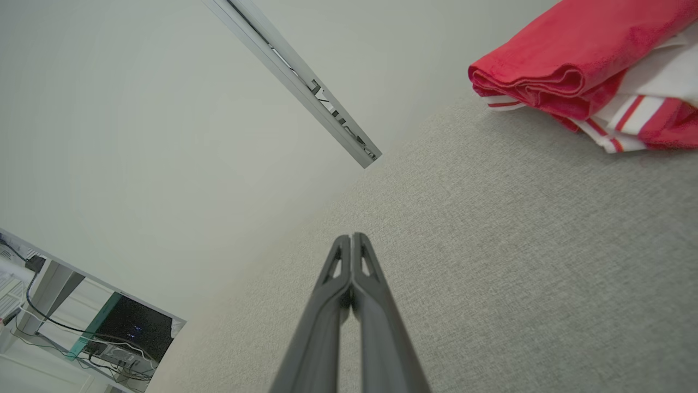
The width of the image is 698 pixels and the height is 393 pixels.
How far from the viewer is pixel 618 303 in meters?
0.125

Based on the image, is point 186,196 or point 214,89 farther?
point 186,196

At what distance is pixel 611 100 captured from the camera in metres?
0.164

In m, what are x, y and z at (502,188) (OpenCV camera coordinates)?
(0.121, -0.006, 0.211)

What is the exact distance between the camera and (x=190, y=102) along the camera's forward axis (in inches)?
25.09

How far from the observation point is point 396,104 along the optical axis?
656 mm

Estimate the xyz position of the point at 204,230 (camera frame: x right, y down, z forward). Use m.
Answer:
(-0.444, 0.108, 0.823)

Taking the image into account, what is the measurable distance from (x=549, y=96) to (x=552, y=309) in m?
0.142

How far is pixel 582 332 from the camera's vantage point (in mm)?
127

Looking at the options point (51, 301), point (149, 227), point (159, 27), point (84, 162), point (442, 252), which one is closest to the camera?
point (442, 252)

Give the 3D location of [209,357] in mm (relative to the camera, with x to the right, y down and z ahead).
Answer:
(-214, 248, 405)

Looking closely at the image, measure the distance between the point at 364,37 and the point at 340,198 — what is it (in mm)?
389

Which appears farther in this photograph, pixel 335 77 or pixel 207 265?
pixel 207 265

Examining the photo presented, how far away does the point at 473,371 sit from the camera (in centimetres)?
14.7

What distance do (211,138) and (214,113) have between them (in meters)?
0.067

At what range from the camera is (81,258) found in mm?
847

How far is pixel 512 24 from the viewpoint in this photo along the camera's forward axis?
567 mm

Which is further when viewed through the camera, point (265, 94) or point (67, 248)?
point (67, 248)

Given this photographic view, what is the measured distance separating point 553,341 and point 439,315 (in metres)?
0.064

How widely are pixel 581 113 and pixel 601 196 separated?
57 millimetres

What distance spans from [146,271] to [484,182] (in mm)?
1074

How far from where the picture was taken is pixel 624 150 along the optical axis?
0.526 feet

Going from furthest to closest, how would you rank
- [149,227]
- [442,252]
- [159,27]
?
1. [149,227]
2. [159,27]
3. [442,252]
